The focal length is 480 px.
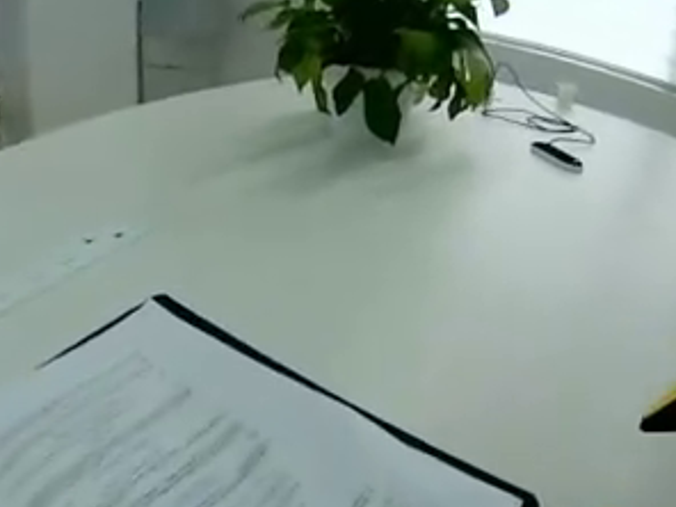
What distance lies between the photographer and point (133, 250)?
445 mm

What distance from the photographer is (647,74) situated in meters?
1.755

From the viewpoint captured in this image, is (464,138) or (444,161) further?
(464,138)

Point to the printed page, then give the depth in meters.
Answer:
(231, 496), 0.215 meters

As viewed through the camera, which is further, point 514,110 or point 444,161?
point 514,110

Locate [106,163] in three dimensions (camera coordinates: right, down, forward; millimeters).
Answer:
(-358, -146, 675)

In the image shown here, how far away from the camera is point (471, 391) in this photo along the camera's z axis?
30.1 centimetres

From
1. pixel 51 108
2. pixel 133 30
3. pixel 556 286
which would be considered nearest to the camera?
pixel 556 286

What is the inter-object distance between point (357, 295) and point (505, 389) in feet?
0.474

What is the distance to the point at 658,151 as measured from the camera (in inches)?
43.26

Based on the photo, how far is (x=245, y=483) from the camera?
0.223 meters

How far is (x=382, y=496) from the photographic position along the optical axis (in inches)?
8.49

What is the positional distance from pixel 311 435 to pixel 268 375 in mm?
56

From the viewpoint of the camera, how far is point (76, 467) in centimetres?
21.9

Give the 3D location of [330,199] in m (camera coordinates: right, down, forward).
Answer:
(-0.010, -0.063, 0.563)

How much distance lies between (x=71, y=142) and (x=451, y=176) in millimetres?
679

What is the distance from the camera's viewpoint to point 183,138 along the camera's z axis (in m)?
0.784

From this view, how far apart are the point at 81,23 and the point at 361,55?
2342 mm
